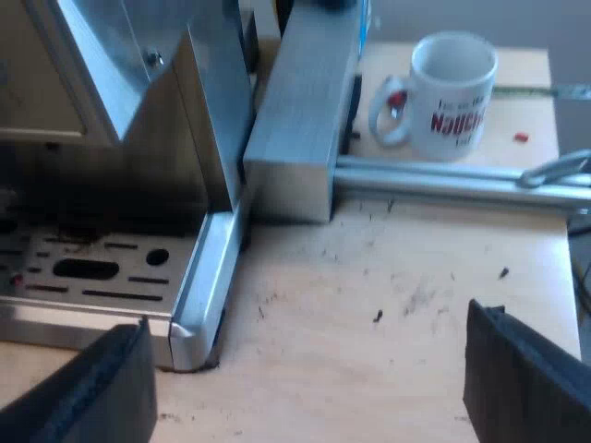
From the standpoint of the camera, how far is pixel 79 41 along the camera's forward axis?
258 mm

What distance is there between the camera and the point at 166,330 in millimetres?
428

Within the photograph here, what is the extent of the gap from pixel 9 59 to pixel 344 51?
0.386 metres

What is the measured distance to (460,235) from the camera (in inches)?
20.99

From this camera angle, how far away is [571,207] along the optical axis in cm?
52.6

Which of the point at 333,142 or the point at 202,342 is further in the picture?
the point at 333,142

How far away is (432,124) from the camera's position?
55.9 centimetres

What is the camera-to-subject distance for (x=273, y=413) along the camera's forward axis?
0.440m

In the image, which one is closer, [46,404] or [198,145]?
[46,404]

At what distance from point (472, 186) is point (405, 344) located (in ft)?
0.546

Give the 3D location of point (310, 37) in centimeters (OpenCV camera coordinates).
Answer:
(0.8, -20.9, 60.8)

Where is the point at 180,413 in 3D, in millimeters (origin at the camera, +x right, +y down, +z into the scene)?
(-96, 143, 445)

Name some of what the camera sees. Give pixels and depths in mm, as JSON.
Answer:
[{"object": "white mug", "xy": [448, 93], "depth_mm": 527}]

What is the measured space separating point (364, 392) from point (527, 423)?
1.213ft

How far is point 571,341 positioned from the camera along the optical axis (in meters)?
0.461

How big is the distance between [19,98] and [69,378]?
24.5 centimetres

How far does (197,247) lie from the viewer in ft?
1.550

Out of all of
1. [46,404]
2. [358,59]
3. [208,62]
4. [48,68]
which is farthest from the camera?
[358,59]
